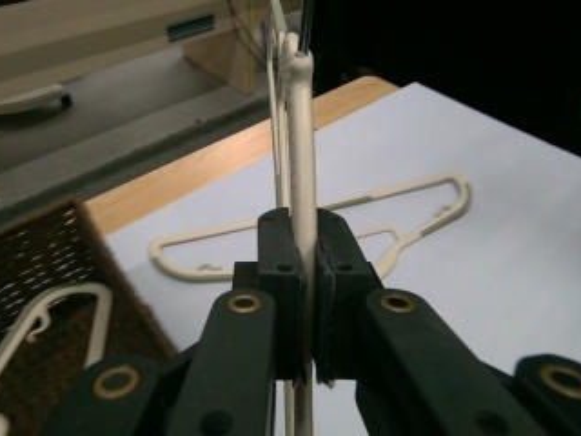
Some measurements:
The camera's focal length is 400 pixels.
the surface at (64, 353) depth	34.3 cm
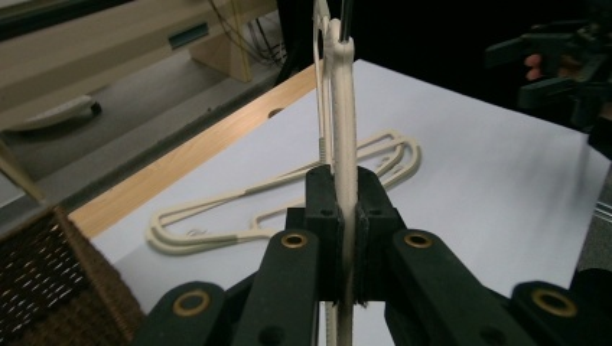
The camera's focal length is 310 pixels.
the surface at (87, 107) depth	164.1 cm
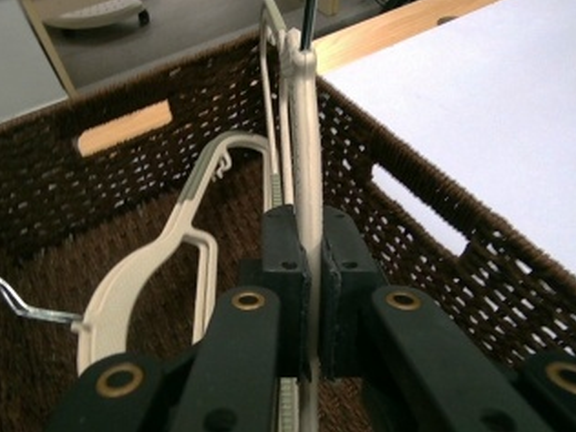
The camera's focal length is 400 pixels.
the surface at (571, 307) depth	18.7 cm
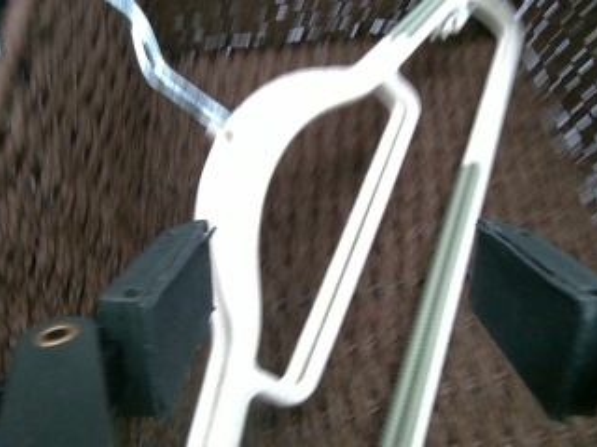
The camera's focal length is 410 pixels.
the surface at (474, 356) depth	19.0 cm
